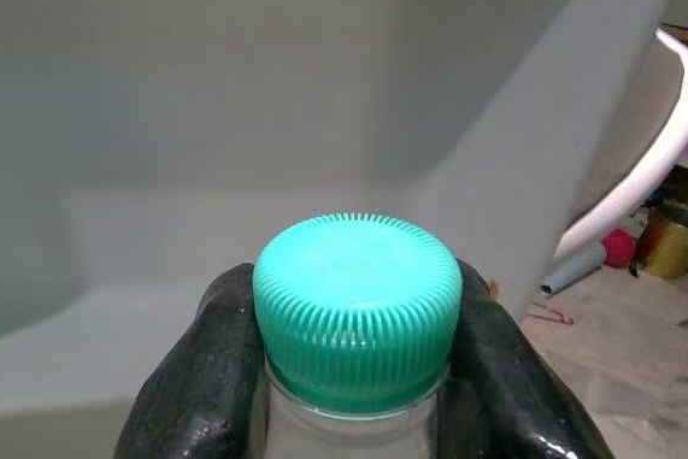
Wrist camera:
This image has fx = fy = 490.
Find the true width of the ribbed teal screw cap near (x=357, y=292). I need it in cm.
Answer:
about 2.8 centimetres
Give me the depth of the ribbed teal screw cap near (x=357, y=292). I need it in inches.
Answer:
about 2.6 inches
